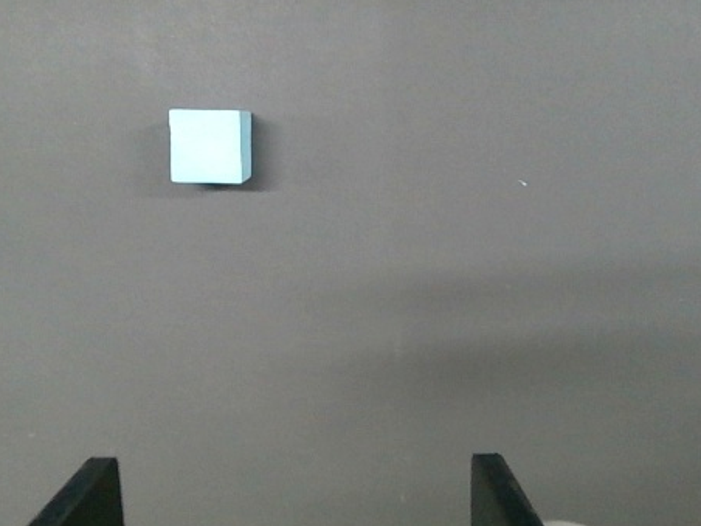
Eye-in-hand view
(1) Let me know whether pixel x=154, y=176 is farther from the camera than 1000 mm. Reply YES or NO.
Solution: NO
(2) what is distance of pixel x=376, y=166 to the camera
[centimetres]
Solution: 55.6 cm
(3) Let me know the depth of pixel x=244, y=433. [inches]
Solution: 23.9 in
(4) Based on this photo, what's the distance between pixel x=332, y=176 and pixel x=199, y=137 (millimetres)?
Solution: 130 mm
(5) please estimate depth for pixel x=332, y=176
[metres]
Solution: 0.556 m
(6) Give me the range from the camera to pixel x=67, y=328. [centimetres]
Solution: 57.6 cm
